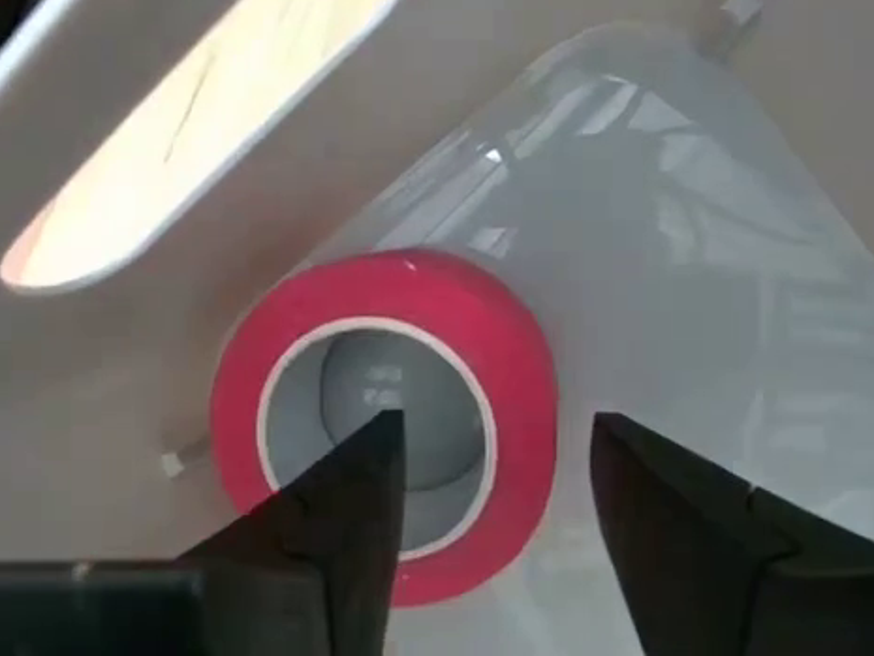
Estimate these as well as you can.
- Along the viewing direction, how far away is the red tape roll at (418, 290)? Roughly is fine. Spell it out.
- ten centimetres
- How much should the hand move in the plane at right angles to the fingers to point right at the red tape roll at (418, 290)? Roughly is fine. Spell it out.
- one centimetre to the left and three centimetres up
